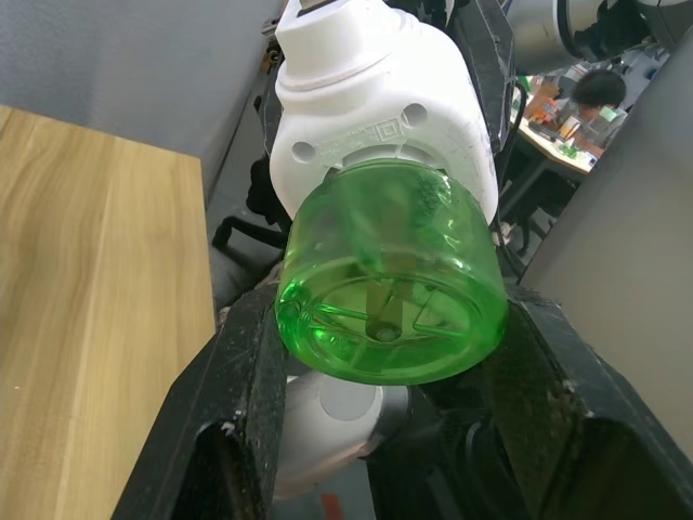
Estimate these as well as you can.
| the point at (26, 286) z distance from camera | 11.5 in |
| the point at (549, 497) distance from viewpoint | 2.6 in |
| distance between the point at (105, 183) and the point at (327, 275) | 16.7 in |
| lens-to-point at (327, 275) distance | 2.8 in |
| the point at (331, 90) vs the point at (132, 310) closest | the point at (331, 90) |
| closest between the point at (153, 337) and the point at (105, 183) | the point at (153, 337) |
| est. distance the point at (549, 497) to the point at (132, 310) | 12.5 in |
